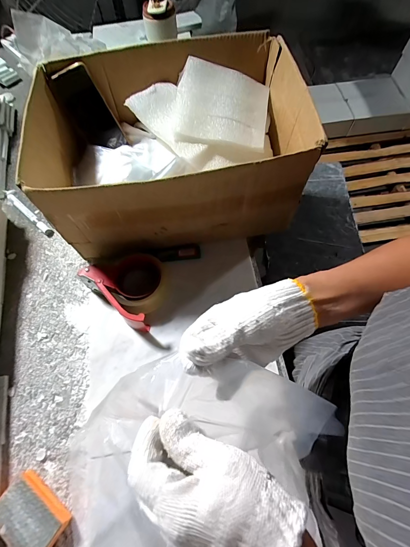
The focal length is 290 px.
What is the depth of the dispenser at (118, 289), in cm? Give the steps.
Edges: (78, 276), (163, 276)
True size ≈ 15.2 cm
Size in pixels = 163 − 78 = 85 px
Depth = focal length × true size ÷ size in pixels = 290 × 15.2 ÷ 85 = 51.9 cm
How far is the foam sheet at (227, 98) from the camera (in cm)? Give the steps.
Edges: (176, 97), (267, 108)
True size ≈ 17.3 cm
Size in pixels = √((267 − 176)² + (108 − 97)²) = 92 px
Depth = focal length × true size ÷ size in pixels = 290 × 17.3 ÷ 92 = 54.5 cm
